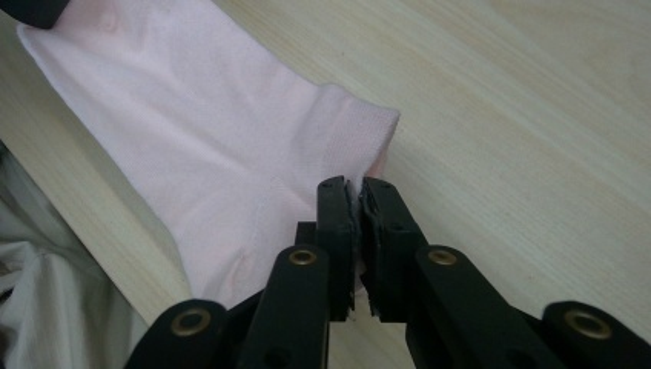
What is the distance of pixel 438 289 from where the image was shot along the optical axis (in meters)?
0.062

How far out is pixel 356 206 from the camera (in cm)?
9.6

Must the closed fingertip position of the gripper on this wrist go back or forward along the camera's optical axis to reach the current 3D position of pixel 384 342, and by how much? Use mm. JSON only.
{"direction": "forward", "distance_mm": 29}

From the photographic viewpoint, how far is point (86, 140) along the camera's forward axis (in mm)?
178

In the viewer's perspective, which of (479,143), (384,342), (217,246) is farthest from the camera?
(479,143)

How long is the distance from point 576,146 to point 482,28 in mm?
78

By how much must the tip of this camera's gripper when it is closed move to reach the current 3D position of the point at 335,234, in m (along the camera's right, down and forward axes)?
(-0.006, 0.005, -0.036)

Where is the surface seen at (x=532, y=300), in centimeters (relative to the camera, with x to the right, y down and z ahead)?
(8.9, 5.0, 14.2)

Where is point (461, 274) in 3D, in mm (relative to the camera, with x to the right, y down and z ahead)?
(27, 18, 66)

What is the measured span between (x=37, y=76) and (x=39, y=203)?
8.5 cm

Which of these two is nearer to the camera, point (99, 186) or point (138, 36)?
point (138, 36)

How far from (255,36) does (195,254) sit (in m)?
0.128

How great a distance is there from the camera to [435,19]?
183mm

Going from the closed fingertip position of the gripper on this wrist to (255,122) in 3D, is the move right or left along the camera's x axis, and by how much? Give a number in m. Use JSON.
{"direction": "left", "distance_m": 0.036}

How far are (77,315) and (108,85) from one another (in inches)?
5.34

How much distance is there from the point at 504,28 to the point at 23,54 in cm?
27.6

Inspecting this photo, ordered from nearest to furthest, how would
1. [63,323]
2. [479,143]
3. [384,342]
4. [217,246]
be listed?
[217,246] < [384,342] < [479,143] < [63,323]

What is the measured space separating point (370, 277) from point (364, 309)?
0.073 metres

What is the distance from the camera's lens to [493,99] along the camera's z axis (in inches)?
6.60

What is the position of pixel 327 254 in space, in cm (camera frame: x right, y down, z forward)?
(0.1, 1.5, 7.1)

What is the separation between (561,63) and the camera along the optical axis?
17.0 cm

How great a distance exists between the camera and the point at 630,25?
0.569ft

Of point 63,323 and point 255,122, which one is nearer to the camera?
point 255,122

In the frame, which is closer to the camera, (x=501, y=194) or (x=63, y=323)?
(x=501, y=194)

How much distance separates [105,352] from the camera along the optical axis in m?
0.192

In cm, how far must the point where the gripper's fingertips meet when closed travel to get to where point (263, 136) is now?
4.3

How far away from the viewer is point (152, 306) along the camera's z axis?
0.153 meters
